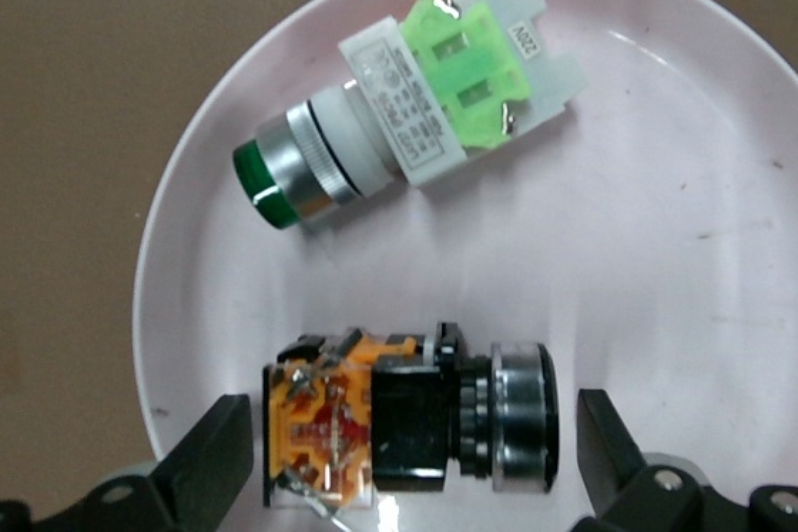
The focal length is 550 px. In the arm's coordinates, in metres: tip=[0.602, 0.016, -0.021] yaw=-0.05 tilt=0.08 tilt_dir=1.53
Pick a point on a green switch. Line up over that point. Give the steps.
Green switch: pixel (412, 110)
Going straight down, the gripper lands at: (417, 405)
Error right in the picture ~ 0.004 m
Error up in the picture ~ 0.081 m
Picture right, in the arm's axes = (cos(yaw), sin(yaw)) = (cos(-0.05), sin(-0.05)) = (0.999, -0.050)
Picture up, in the arm's axes = (-sin(yaw), cos(yaw)) = (0.050, 0.999)
Move = error right * picture right + error up * picture up = 0.004 * (0.999, -0.050) + 0.081 * (0.050, 0.999) = (0.008, 0.081) m
New position = tip + move = (0.602, 0.016) + (0.008, 0.081) = (0.610, 0.097) m
Length of the move = sqrt(0.008**2 + 0.081**2) = 0.081 m
Lined up before moving (within 0.02 m)? 0.081 >= 0.02, so no
